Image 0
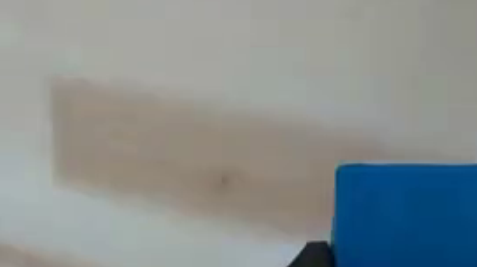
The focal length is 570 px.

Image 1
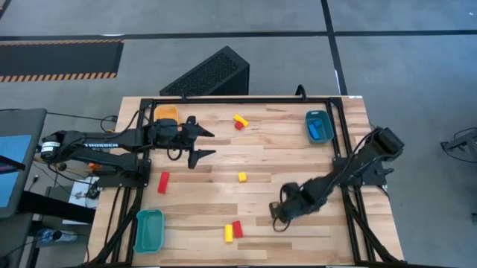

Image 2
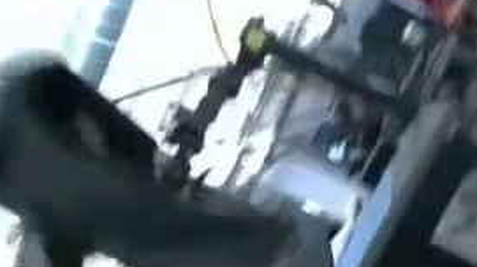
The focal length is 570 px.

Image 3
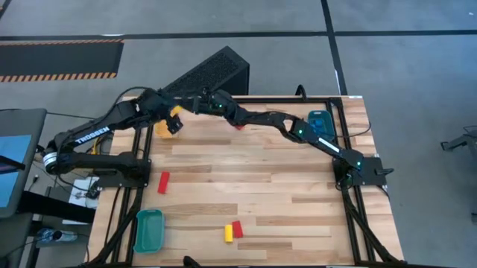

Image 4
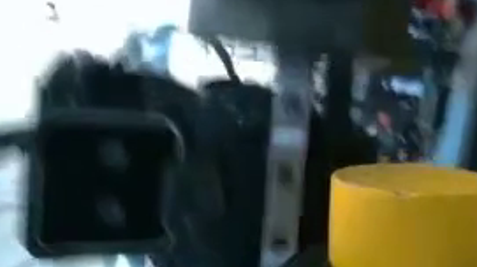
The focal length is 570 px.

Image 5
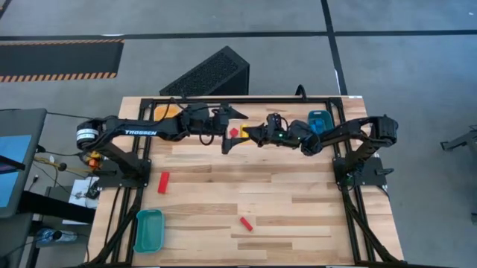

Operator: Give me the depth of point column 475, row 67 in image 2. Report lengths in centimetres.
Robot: 365.6
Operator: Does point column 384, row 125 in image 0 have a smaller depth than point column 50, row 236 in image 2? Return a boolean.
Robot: true
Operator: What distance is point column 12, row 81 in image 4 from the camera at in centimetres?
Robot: 323.2
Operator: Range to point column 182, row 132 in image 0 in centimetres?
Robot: 17.7
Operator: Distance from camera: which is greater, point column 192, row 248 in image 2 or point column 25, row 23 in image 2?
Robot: point column 25, row 23 in image 2
